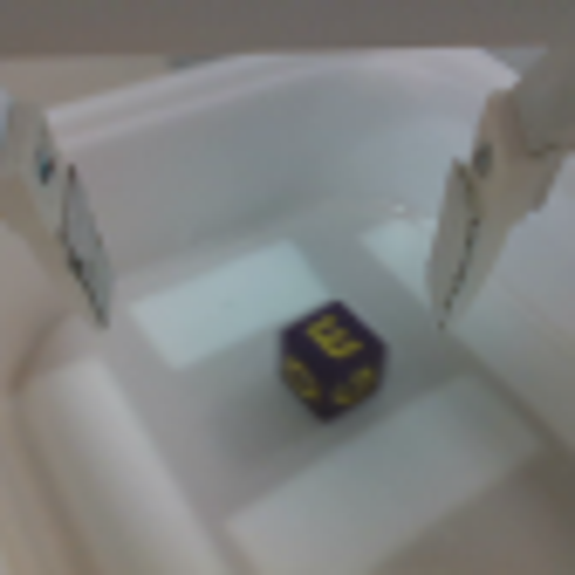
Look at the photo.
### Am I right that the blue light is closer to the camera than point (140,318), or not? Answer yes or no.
Can't see any blue light.

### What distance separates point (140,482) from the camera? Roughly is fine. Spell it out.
Thirty-one centimetres.

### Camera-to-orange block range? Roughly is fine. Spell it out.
Orange block not found.

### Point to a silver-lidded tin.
Can't see any silver-lidded tin.

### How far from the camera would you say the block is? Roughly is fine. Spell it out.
Thirty-one centimetres.

